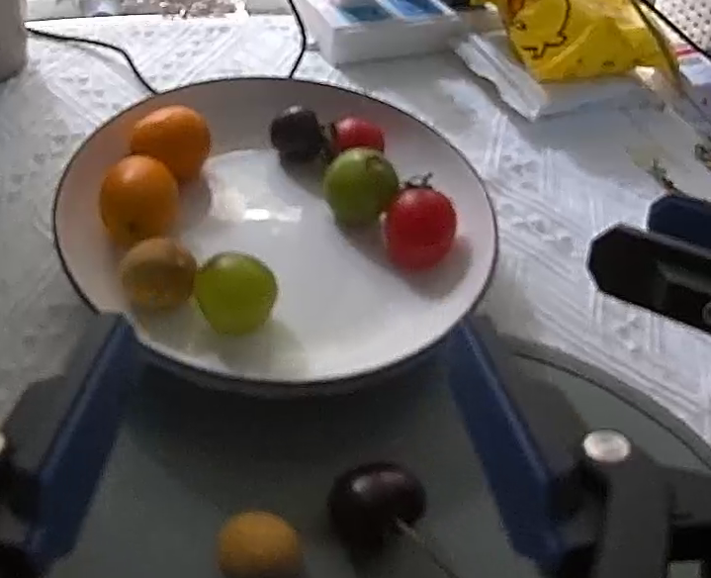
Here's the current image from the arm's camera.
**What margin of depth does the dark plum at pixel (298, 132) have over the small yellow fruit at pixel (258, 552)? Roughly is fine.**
Approximately 12 cm

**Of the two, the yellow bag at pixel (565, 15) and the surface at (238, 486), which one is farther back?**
The yellow bag at pixel (565, 15)

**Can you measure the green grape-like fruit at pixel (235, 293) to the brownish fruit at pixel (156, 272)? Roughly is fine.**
Approximately 3 cm

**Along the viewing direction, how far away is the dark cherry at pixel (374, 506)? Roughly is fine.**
Approximately 17 cm

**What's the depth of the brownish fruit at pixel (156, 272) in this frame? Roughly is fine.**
Approximately 20 cm

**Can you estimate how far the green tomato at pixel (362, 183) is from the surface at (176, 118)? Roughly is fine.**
Approximately 9 cm

